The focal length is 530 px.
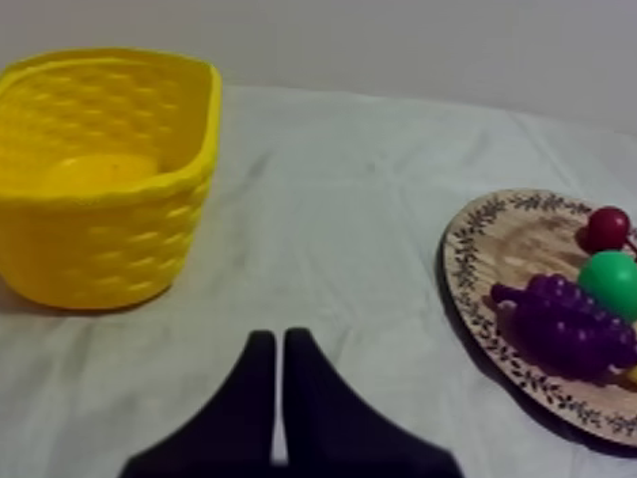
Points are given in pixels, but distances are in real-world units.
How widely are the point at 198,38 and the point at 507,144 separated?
43.2 cm

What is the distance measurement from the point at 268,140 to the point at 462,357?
0.33 metres

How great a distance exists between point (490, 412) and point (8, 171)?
42.4 centimetres

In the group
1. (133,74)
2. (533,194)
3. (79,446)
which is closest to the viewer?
(79,446)

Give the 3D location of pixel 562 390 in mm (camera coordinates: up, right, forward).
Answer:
(-111, 185, 351)

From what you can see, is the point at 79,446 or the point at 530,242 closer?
the point at 79,446

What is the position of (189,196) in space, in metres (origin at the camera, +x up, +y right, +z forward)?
(0.026, -0.078, 0.310)

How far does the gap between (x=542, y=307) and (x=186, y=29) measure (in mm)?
528

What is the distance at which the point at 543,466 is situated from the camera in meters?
0.31

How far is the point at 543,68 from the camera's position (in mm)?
730

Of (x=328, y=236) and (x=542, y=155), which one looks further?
(x=542, y=155)

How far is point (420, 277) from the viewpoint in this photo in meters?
0.44

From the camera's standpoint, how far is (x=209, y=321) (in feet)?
1.19

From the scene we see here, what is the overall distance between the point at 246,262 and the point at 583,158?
21.53 inches

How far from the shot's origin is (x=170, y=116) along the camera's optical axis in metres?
0.47

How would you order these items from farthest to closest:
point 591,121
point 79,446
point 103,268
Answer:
1. point 591,121
2. point 103,268
3. point 79,446

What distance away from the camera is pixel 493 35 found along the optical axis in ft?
2.26

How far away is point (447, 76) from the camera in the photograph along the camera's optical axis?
719 millimetres

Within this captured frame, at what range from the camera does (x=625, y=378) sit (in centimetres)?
37.0

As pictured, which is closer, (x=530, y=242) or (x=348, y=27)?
(x=530, y=242)

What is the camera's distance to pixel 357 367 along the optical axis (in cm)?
35.4

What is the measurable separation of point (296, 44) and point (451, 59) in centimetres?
22.4

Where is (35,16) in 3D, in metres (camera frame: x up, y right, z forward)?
(0.292, -0.359, 0.565)
